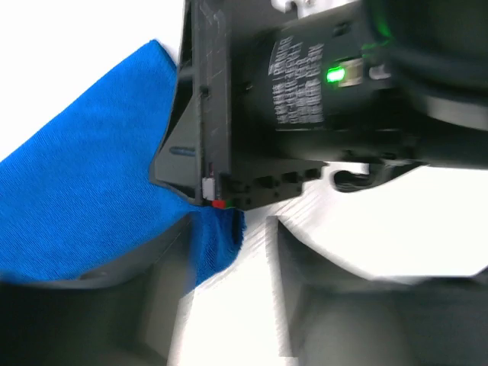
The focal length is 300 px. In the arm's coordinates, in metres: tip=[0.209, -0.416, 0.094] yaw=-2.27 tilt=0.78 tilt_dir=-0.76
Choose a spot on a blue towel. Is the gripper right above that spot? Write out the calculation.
Blue towel: pixel (80, 203)
Spot straight below the gripper: (231, 200)
Gap right in the picture: about -0.104 m
Gap up in the picture: about -0.002 m
Picture right, in the arm's axes = (cos(yaw), sin(yaw)) = (cos(-2.27), sin(-2.27)) = (-0.644, -0.765)
Picture up, in the arm's axes = (-sin(yaw), cos(yaw)) = (0.765, -0.644)
Move = gap right * picture right + gap up * picture up = -0.104 * (-0.644, -0.765) + (-0.002) * (0.765, -0.644) = (0.065, 0.081) m
New position = tip + move = (0.209, -0.416) + (0.065, 0.081) = (0.274, -0.335) m
Length of the move = sqrt(0.065^2 + 0.081^2) = 0.104 m
Lined up (within 0.02 m)? 0.104 >= 0.02, so no
